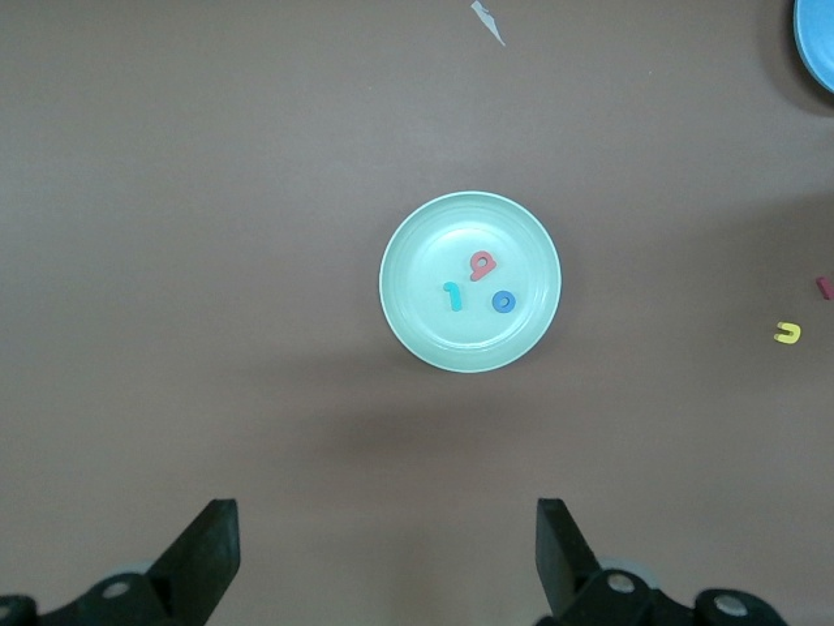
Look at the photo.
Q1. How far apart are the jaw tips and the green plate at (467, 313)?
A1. 41.8 centimeters

